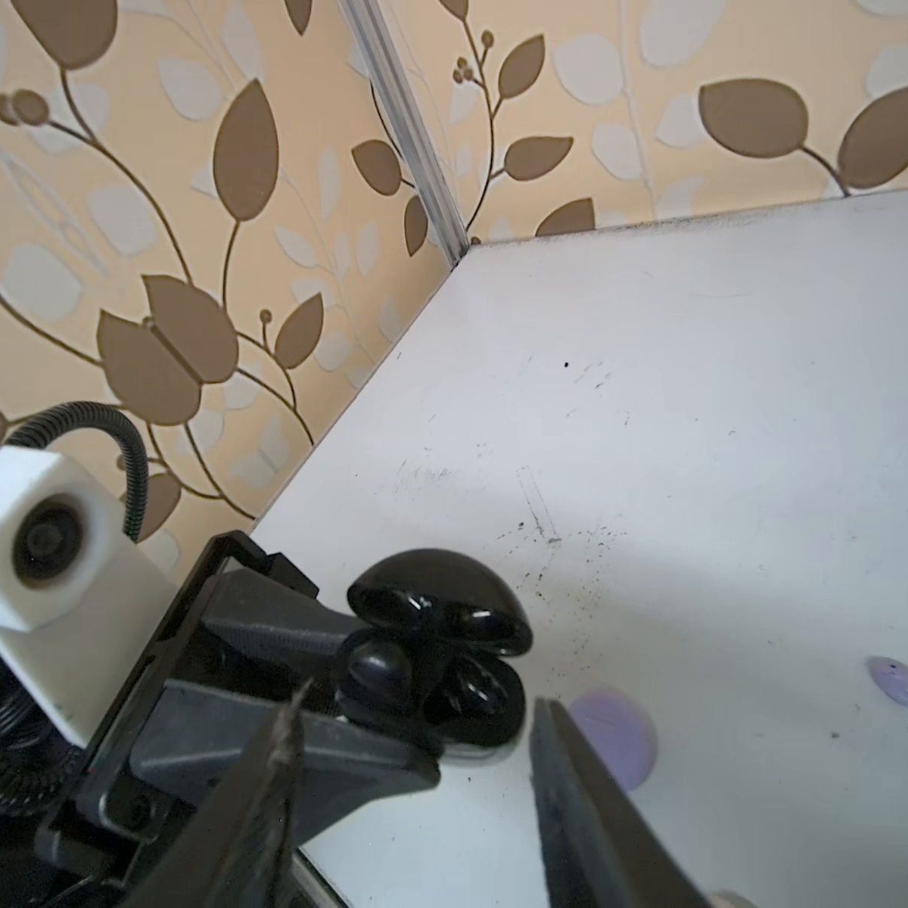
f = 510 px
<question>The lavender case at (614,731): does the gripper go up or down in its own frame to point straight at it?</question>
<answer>In the gripper's own frame, the vertical direction toward the lavender case at (614,731) is down.</answer>
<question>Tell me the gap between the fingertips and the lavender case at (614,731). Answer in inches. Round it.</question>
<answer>From the end effector fingertips to the lavender case at (614,731) it is 10 in.</answer>
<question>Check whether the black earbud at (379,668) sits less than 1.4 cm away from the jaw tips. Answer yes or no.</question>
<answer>No.</answer>
